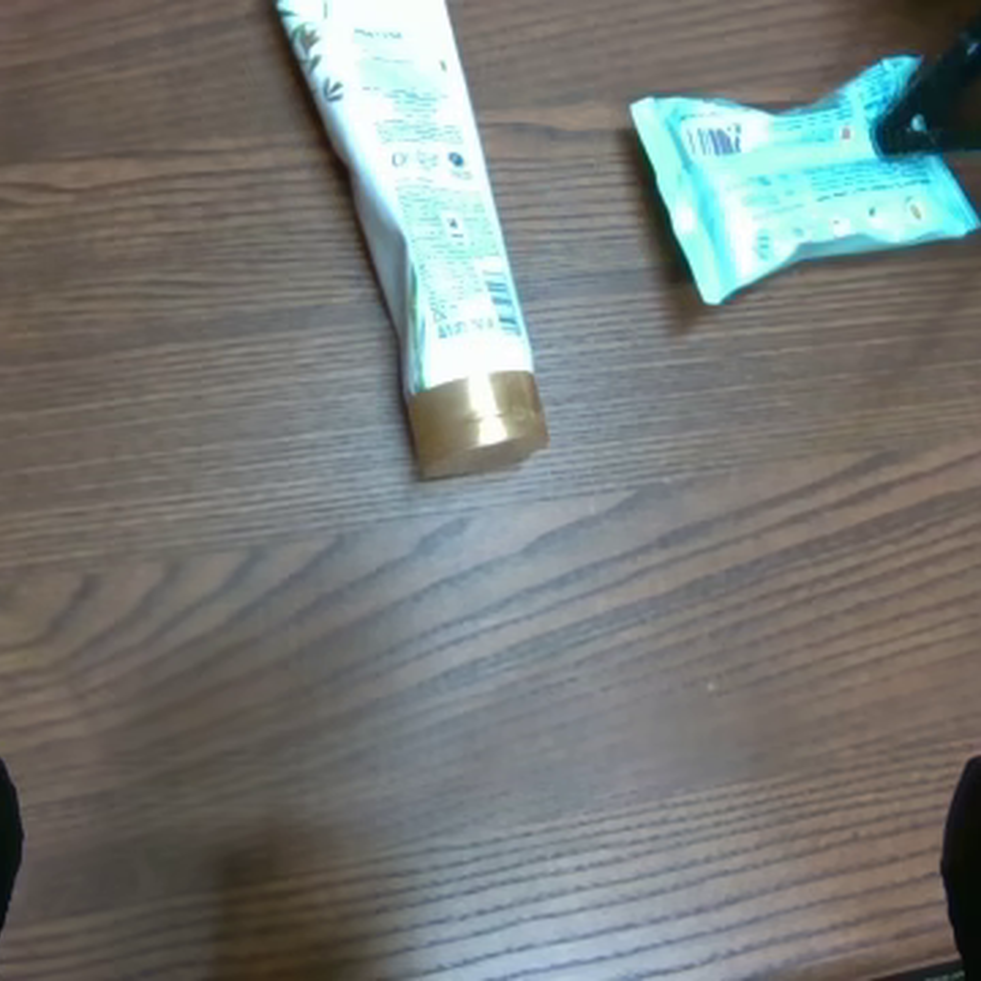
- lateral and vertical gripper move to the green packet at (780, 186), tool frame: Right 125 millimetres; up 27 millimetres
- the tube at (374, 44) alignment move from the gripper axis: Left 35 millimetres; up 78 millimetres
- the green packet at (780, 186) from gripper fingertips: 325 millimetres
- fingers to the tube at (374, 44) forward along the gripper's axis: 301 millimetres
